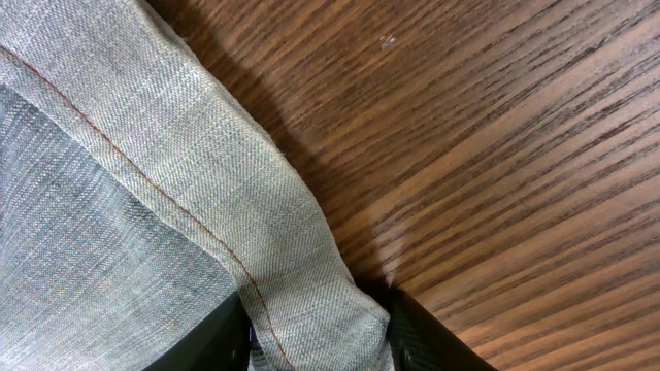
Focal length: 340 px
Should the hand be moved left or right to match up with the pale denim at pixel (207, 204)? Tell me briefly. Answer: My answer: left.
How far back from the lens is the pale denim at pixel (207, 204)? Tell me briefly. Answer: Around 3.0 inches.
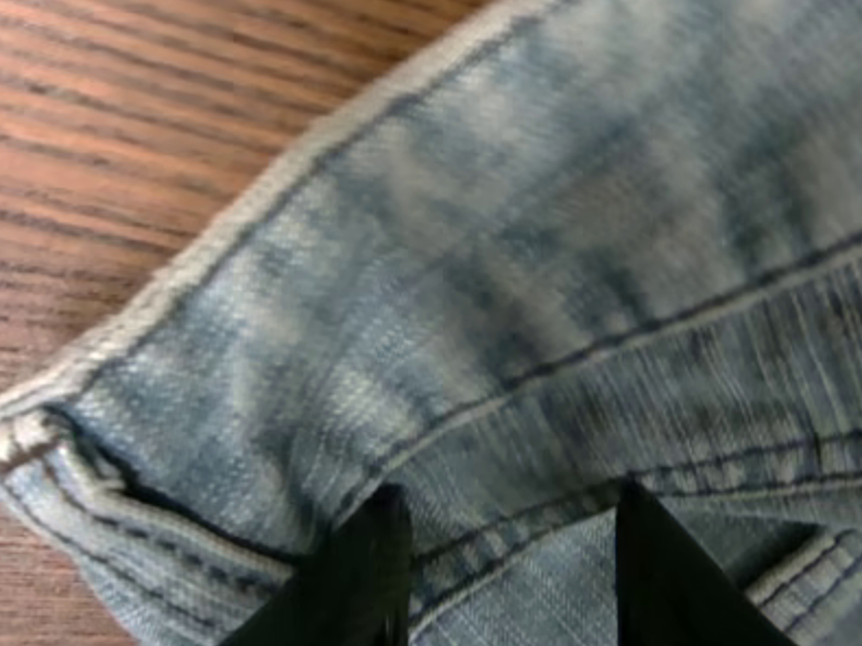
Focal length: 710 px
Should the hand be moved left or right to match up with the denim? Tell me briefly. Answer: My answer: right.
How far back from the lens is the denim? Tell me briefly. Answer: Around 3.9 inches.
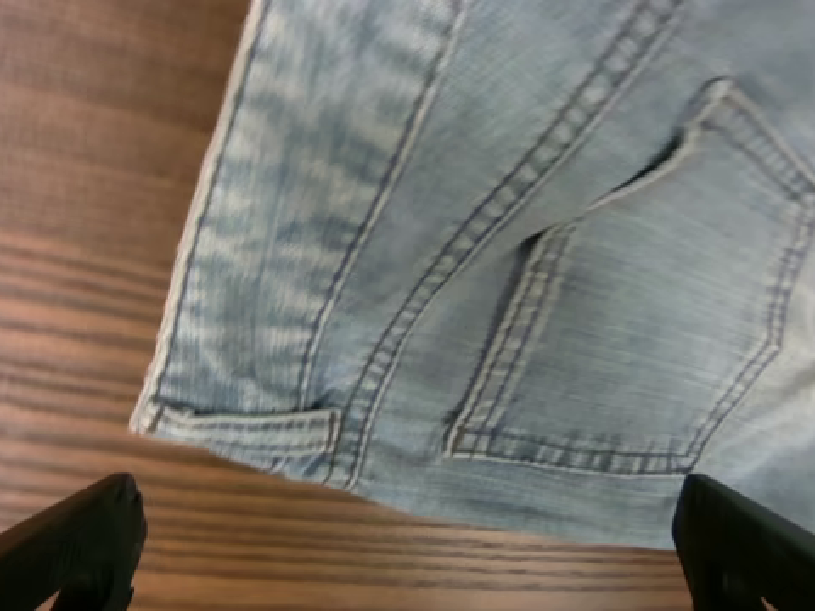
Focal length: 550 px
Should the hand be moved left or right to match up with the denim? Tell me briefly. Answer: My answer: right.
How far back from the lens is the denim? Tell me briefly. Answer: Around 6.7 inches.
